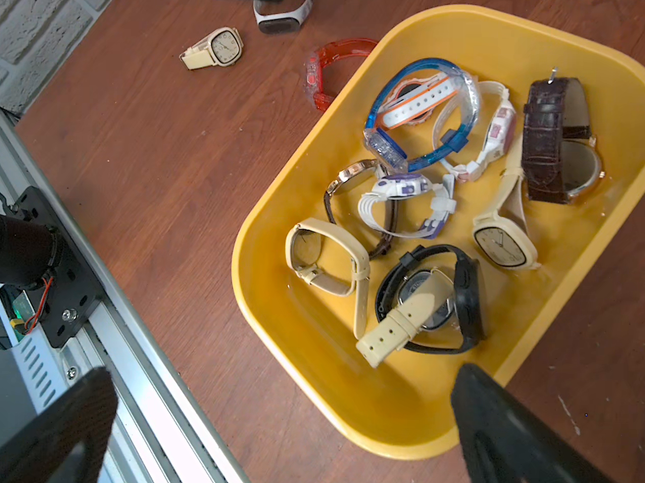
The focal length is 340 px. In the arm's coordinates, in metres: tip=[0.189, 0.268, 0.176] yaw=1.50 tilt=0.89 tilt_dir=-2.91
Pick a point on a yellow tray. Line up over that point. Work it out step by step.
Yellow tray: pixel (389, 407)
Where the gripper would land: (371, 357)
Offset right in the image ≈ 0.012 m
Offset up in the image ≈ -0.025 m
Image right, in the arm's axes = (cos(yaw), sin(yaw)) = (cos(1.50), sin(1.50)) = (0.071, 0.997)
Image up, in the arm's axes = (-sin(yaw), cos(yaw)) = (-0.997, 0.071)
Move = offset right × image right + offset up × image up = 0.012 × (0.071, 0.997) + (-0.025) × (-0.997, 0.071) = (0.026, 0.010) m
Goal = tip + move = (0.189, 0.268) + (0.026, 0.010) = (0.215, 0.278) m
Distance to move = √(0.026² + 0.010²) = 0.028 m
Already lined up (within 0.02 m)? 0.028 ≥ 0.02, so no
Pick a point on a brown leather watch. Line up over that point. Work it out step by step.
Brown leather watch: pixel (555, 123)
Where the gripper would land: (371, 357)
Offset right in the image ≈ 0.118 m
Offset up in the image ≈ 0.116 m
Image right, in the arm's axes = (cos(yaw), sin(yaw)) = (cos(1.50), sin(1.50)) = (0.071, 0.997)
Image up, in the arm's axes = (-sin(yaw), cos(yaw)) = (-0.997, 0.071)
Move = offset right × image right + offset up × image up = 0.118 × (0.071, 0.997) + 0.116 × (-0.997, 0.071) = (-0.107, 0.126) m
Goal = tip + move = (0.189, 0.268) + (-0.107, 0.126) = (0.082, 0.394) m
Distance to move = √((-0.107)² + 0.126²) = 0.165 m
Already lined up (within 0.02 m)? 0.165 ≥ 0.02, so no
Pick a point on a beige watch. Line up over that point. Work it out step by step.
Beige watch: pixel (303, 242)
Where the gripper would land: (371, 357)
Offset right in the image ≈ -0.044 m
Offset up in the image ≈ 0.077 m
Image right, in the arm's axes = (cos(yaw), sin(yaw)) = (cos(1.50), sin(1.50)) = (0.071, 0.997)
Image up, in the arm's axes = (-sin(yaw), cos(yaw)) = (-0.997, 0.071)
Move = offset right × image right + offset up × image up = -0.044 × (0.071, 0.997) + 0.077 × (-0.997, 0.071) = (-0.080, -0.038) m
Goal = tip + move = (0.189, 0.268) + (-0.080, -0.038) = (0.109, 0.230) m
Distance to move = √((-0.080)² + (-0.038)²) = 0.089 m
Already lined up (within 0.02 m)? 0.089 ≥ 0.02, so no
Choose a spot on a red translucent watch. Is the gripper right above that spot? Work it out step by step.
Red translucent watch: pixel (358, 47)
Where the gripper would land: (371, 357)
Offset right in the image ≈ 0.010 m (measured in the arm's xy plane; from this camera angle, the point appears left of the landing spot)
Offset up in the image ≈ 0.243 m
Image right, in the arm's axes = (cos(yaw), sin(yaw)) = (cos(1.50), sin(1.50)) = (0.071, 0.997)
Image up, in the arm's axes = (-sin(yaw), cos(yaw)) = (-0.997, 0.071)
Move = offset right × image right + offset up × image up = 0.010 × (0.071, 0.997) + 0.243 × (-0.997, 0.071) = (-0.242, 0.027) m
Goal = tip + move = (0.189, 0.268) + (-0.242, 0.027) = (-0.053, 0.295) m
Distance to move = √((-0.242)² + 0.027²) = 0.244 m
Lined up (within 0.02 m)? 0.244 ≥ 0.02, so no
